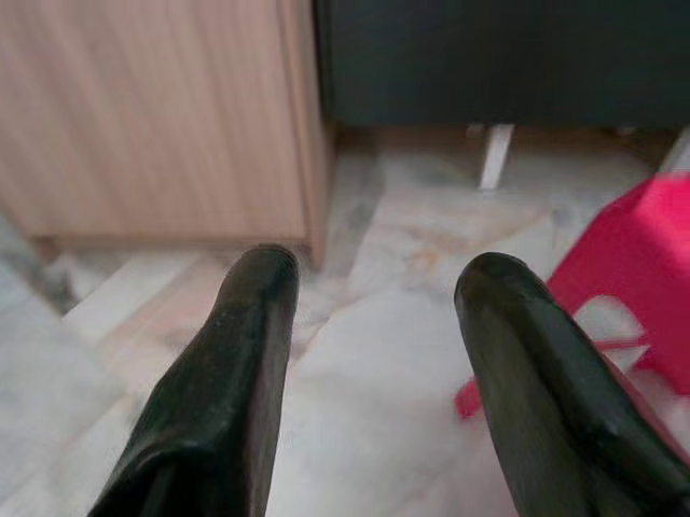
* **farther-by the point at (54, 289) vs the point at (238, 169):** 17.2 cm.
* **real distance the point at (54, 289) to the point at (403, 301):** 69.5 cm.
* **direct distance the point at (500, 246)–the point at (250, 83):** 59.6 cm.
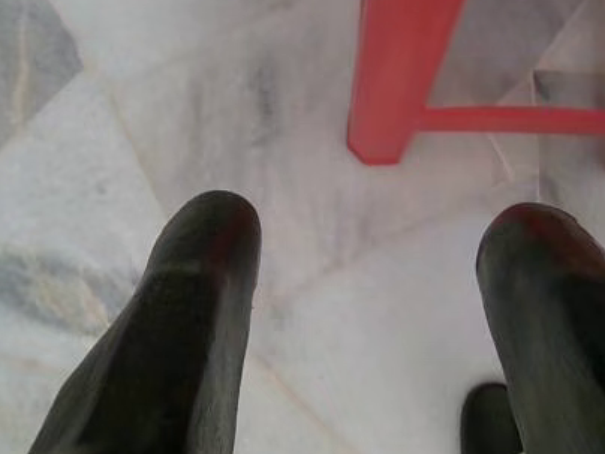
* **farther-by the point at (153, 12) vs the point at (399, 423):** 12.6 cm.
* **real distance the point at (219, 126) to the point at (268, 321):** 23.6 cm.
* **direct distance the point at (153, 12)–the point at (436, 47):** 45.5 cm.
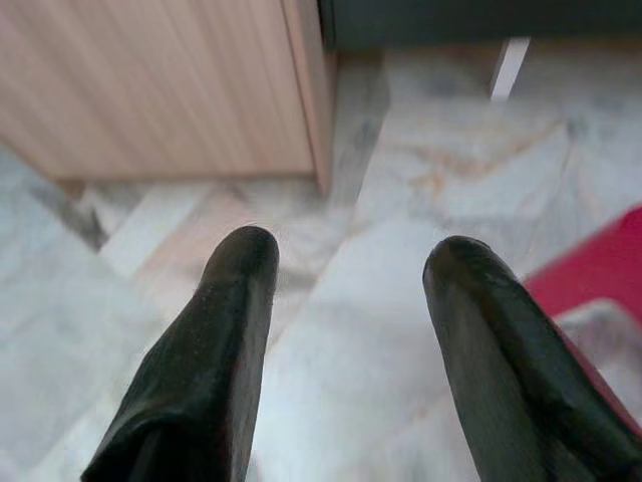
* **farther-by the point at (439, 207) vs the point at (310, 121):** 17.7 cm.
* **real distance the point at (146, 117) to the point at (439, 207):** 55.8 cm.
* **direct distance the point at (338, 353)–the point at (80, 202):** 67.7 cm.
